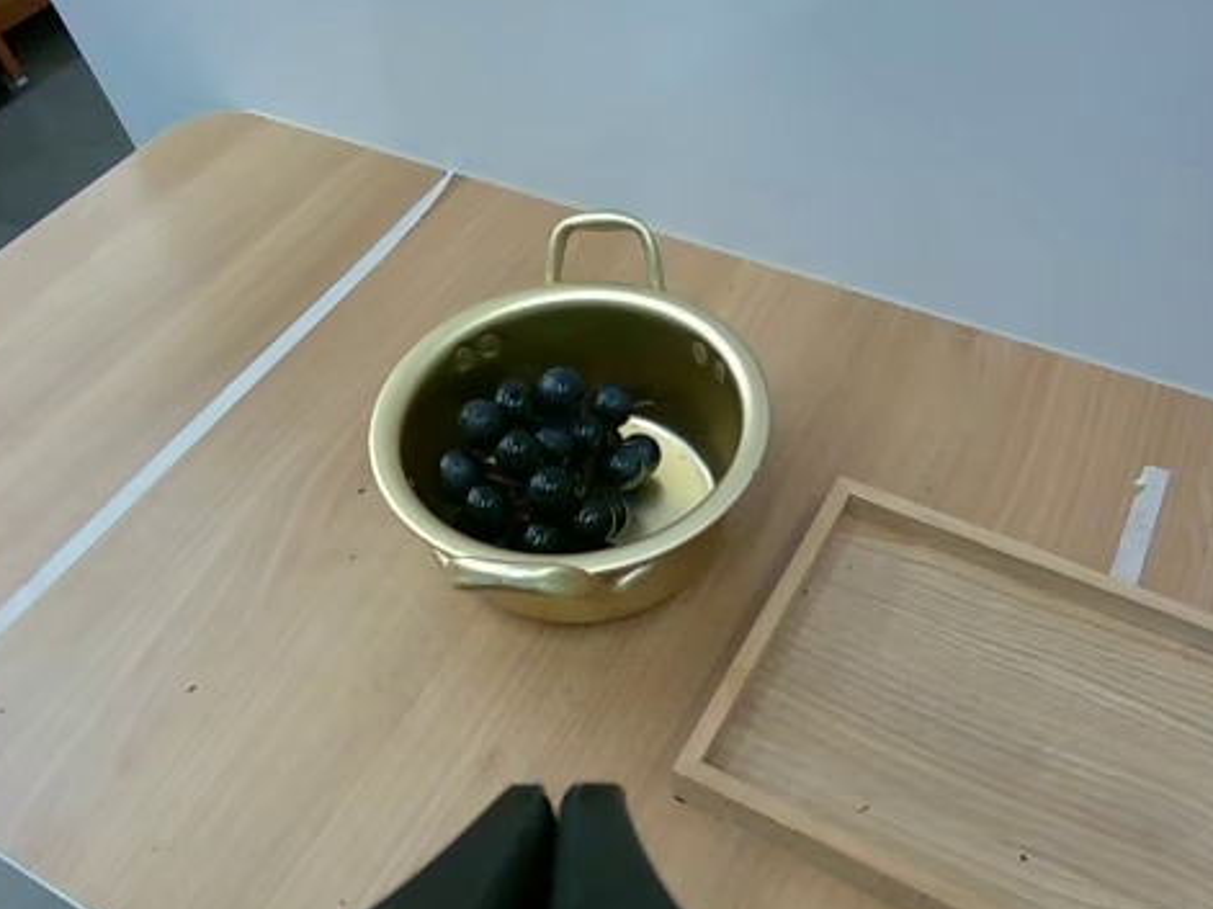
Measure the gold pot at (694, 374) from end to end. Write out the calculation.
Actual size ≈ 16.0 cm
Edge pixels: (468, 310), (692, 576)
Size in pixels = √((692 - 468)² + (576 - 310)²) = 348 px
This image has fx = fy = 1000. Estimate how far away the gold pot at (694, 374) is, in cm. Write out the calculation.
Depth = focal length · actual size / size in pixels = 1000 · 16.0 / 348 = 46.0 cm
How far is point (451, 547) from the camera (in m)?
0.38
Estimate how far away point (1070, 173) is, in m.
0.45
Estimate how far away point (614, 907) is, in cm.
8.5
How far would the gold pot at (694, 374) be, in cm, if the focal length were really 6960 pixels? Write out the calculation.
Depth = focal length · actual size / size in pixels = 6960 · 16.0 / 348 = 320.0 cm
